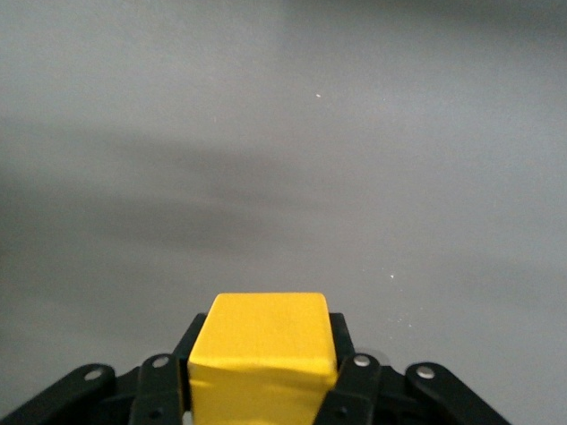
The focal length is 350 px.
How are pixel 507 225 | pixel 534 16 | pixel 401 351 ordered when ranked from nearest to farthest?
pixel 534 16
pixel 507 225
pixel 401 351

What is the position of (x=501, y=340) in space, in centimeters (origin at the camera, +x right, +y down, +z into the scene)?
(31.1, 18.3, 48.8)

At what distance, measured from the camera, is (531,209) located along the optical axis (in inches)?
16.65

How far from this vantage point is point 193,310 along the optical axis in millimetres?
522

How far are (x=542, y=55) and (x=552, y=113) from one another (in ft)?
0.212

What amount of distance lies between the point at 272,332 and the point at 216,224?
359mm

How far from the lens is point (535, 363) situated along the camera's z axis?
1.624ft

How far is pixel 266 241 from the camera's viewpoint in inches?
18.59

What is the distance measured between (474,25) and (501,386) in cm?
49.9

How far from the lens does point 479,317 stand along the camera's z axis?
47.9 centimetres

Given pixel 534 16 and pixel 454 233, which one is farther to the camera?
pixel 454 233

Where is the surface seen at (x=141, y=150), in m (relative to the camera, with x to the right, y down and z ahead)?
(-0.183, -0.080, 0.447)

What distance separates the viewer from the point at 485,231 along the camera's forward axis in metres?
0.438

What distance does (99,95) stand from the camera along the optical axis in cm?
42.9

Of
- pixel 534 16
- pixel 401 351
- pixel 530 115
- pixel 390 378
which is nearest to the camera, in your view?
pixel 390 378

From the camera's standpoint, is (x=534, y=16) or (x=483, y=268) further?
(x=483, y=268)

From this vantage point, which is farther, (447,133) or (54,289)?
(54,289)

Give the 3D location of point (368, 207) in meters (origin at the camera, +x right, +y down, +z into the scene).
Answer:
(0.109, -0.007, 0.442)

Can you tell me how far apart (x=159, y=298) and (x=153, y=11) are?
0.384m

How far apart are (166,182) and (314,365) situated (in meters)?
0.396

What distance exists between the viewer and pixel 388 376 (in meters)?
0.113

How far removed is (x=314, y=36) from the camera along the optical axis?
384mm

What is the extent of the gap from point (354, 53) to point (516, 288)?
37.3cm
